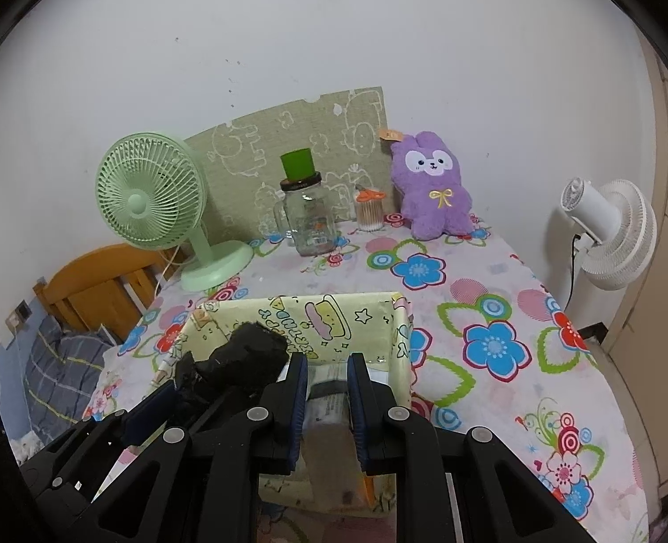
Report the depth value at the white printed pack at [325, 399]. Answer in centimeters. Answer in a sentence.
From the viewpoint of this photo, the white printed pack at [325, 399] is 10.3 cm away.

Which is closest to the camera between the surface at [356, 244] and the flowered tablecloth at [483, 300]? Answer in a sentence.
Of the surface at [356, 244] and the flowered tablecloth at [483, 300], the lower depth value goes to the flowered tablecloth at [483, 300].

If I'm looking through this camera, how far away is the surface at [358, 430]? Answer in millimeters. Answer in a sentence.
The range from the camera to the surface at [358, 430] is 77 mm.

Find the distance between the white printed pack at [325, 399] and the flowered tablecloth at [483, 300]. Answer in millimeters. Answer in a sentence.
The flowered tablecloth at [483, 300] lies at a distance from the white printed pack at [325, 399] of about 286 mm.

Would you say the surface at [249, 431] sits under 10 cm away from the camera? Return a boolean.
True

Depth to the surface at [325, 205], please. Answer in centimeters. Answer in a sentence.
The surface at [325, 205] lies at roughly 46.3 cm from the camera.

